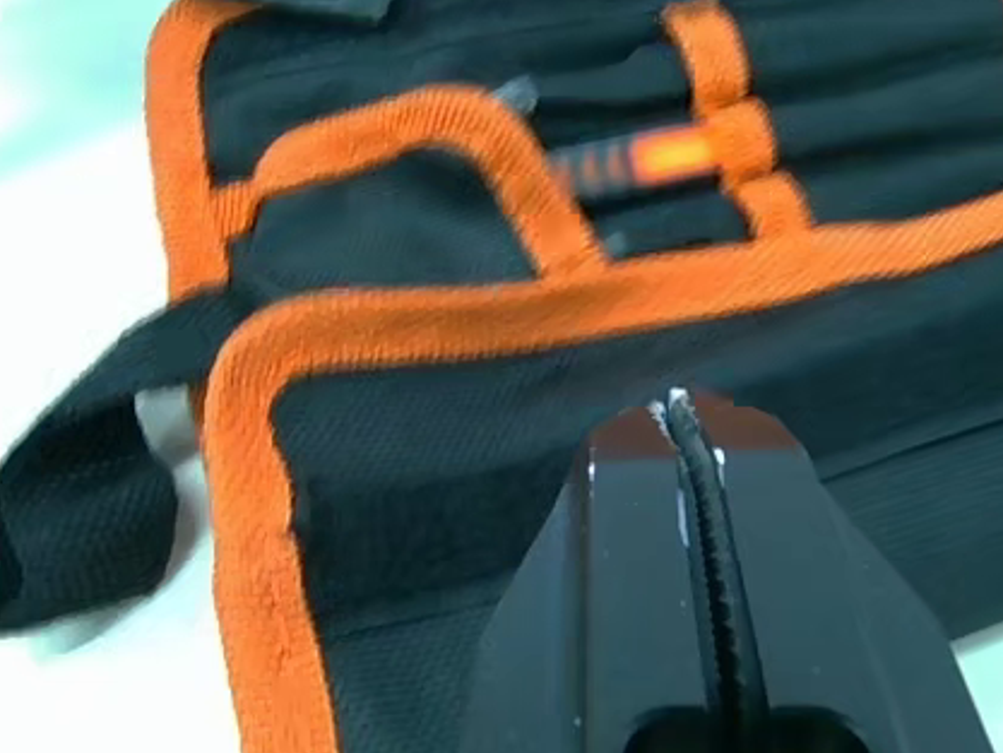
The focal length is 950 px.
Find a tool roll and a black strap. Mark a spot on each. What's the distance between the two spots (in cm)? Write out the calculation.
Tool roll: pixel (705, 128), depth ≈ 16.2 cm
Black strap: pixel (75, 537), depth ≈ 12.1 cm
Gap across the image ≈ 10.7 cm
Depth gap = 16.2 - 12.1 = 4.1 cm
Distance = √(gap across the image² + depth gap²) = √(10.7² + 4.1²) = 11.5 cm
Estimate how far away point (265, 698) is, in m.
0.108
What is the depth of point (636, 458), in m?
0.080
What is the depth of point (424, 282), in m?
0.136
